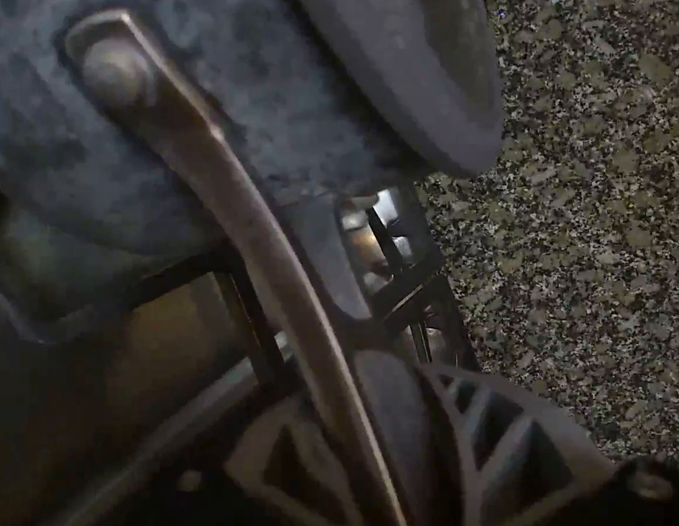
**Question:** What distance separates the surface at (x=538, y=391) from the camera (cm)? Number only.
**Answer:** 53.5

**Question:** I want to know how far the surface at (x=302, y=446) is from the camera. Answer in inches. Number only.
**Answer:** 3.5

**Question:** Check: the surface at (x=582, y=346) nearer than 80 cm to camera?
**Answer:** Yep

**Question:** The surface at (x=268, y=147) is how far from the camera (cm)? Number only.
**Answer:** 10.0

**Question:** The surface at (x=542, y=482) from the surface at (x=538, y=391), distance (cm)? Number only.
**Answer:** 49.3

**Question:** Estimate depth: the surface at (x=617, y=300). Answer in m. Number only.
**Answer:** 0.476

